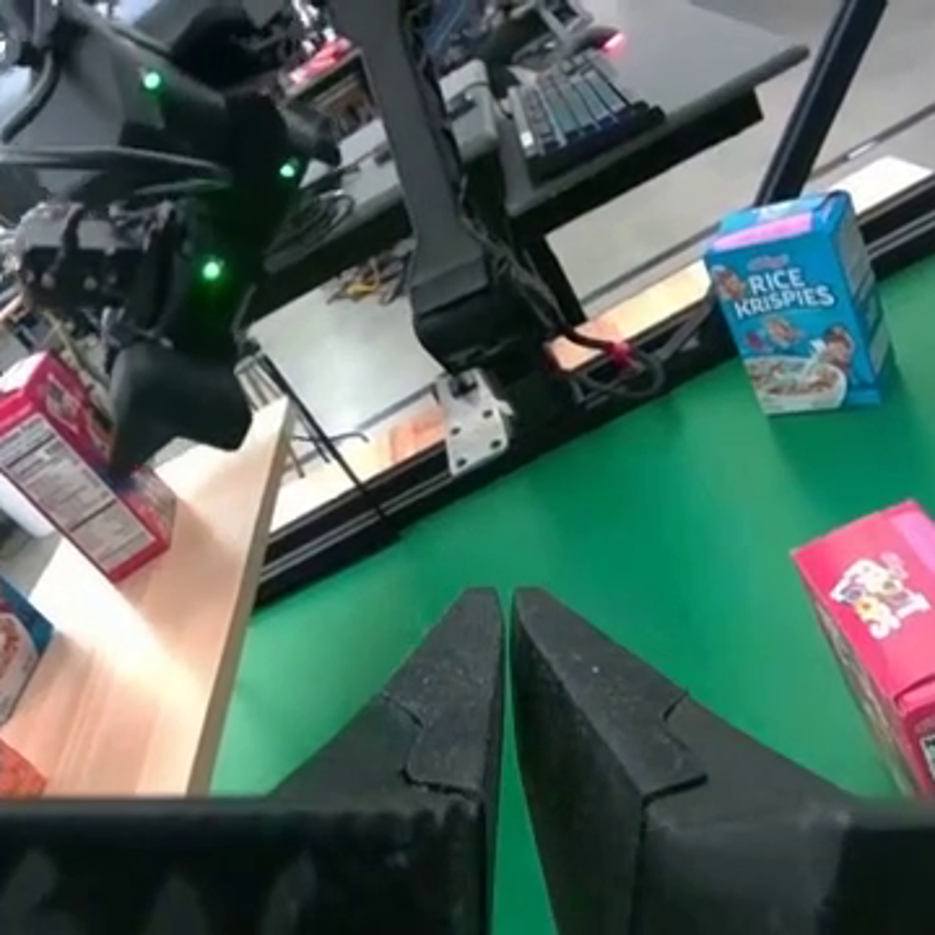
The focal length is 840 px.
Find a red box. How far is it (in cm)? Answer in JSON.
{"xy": [37, 427], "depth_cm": 44.2}
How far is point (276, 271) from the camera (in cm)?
100.3
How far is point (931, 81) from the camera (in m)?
2.925
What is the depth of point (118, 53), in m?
0.324
